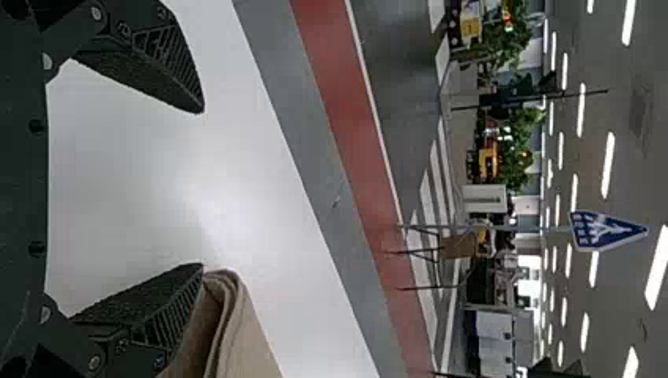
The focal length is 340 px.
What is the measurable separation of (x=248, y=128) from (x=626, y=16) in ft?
21.10

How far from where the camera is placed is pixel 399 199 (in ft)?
12.21

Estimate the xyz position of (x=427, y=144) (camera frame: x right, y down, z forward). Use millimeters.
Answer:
(1419, -660, 5178)

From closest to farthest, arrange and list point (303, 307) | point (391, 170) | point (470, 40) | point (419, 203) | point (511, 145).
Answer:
1. point (303, 307)
2. point (391, 170)
3. point (419, 203)
4. point (470, 40)
5. point (511, 145)

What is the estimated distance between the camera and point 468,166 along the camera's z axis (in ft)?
28.67

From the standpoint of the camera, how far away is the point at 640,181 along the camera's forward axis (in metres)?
4.50

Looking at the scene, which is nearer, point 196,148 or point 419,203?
point 196,148

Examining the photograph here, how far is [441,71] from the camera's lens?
21.990ft

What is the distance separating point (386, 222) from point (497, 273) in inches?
261.33

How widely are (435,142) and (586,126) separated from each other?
3.67 metres

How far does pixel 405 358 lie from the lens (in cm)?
368.6

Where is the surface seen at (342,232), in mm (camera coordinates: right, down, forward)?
(59, 313, 2394)

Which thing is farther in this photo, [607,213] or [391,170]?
[607,213]

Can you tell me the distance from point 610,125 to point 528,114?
5110 mm

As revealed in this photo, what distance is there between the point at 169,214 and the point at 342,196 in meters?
2.16

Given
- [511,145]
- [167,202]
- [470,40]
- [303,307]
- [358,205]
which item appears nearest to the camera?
[167,202]

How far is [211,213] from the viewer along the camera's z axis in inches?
12.10

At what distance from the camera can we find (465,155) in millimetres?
8538

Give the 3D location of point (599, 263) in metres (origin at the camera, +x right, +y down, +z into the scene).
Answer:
(4.580, 1.318, 5.831)

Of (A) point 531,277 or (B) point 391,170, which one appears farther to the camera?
(A) point 531,277

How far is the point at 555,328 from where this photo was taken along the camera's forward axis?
8.03m

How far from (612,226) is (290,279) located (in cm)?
320.6

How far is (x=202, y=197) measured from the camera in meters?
0.30
